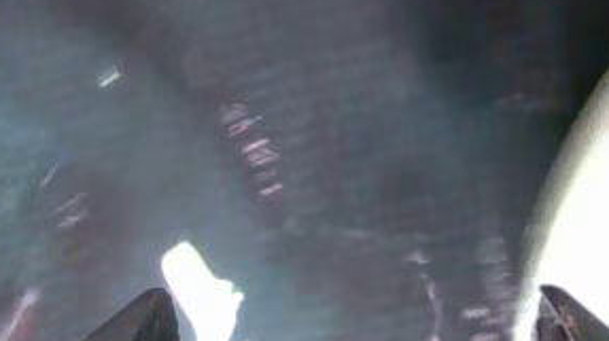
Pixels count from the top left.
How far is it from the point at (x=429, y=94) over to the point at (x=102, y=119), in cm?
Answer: 8.7
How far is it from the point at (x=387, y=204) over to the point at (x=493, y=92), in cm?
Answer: 3.9
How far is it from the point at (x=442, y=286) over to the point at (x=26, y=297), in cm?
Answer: 11.7
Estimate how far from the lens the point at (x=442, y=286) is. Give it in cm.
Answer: 17.9
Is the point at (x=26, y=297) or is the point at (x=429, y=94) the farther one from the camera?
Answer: point at (x=26, y=297)
